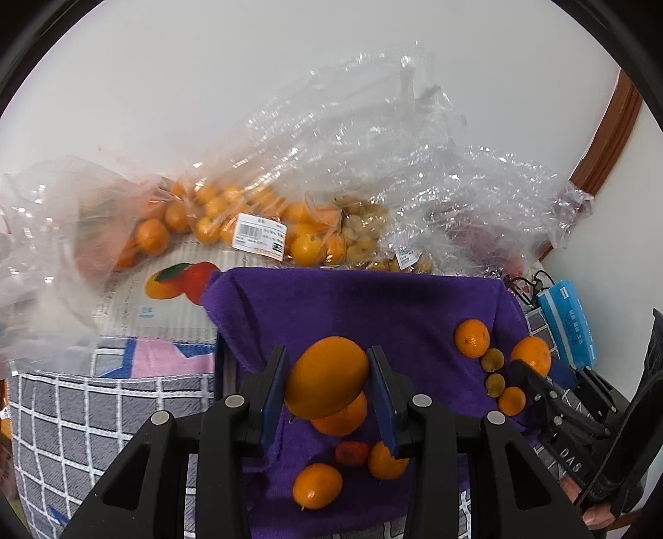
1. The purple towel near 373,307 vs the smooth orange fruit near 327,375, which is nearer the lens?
The smooth orange fruit
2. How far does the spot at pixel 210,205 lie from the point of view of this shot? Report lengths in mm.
Around 234 mm
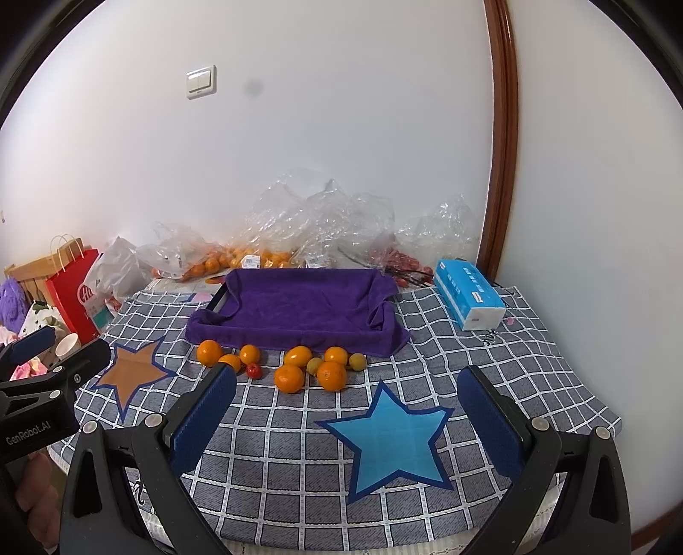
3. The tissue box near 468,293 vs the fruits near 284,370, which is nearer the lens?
The fruits
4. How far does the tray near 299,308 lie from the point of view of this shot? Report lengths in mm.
Around 494 mm
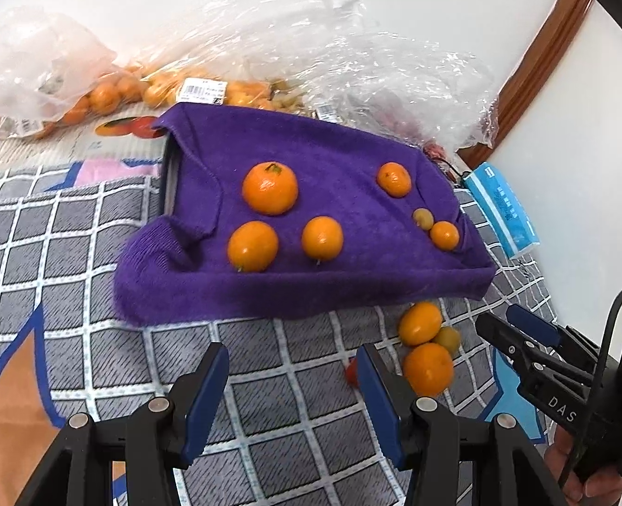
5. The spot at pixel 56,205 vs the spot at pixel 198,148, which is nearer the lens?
The spot at pixel 56,205
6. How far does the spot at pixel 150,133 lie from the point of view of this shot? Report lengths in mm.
Around 248 mm
